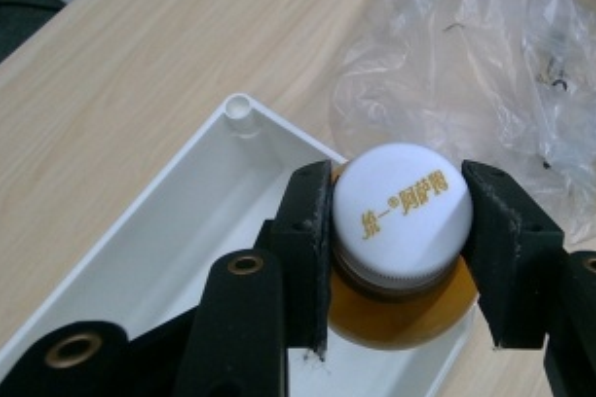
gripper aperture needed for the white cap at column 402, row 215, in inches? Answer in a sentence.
The breadth of the white cap at column 402, row 215 is about 1.2 in.
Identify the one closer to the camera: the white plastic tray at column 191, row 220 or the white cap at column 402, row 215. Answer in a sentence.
Between the white plastic tray at column 191, row 220 and the white cap at column 402, row 215, the lens is nearest to the white cap.
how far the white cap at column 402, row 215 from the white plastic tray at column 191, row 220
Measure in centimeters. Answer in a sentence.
The distance from the white cap at column 402, row 215 to the white plastic tray at column 191, row 220 is 25.2 cm.
